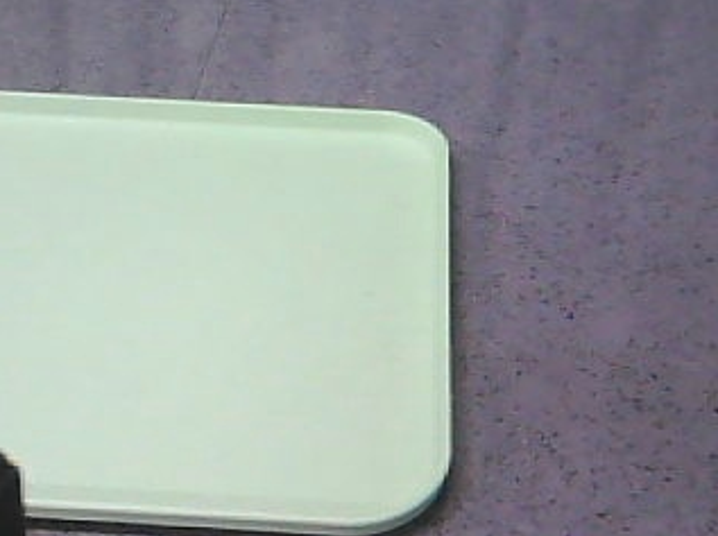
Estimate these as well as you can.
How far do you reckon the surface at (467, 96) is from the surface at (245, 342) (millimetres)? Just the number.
231
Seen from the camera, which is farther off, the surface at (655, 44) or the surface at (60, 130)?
surface at (655, 44)
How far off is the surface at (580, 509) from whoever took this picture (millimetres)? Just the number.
381
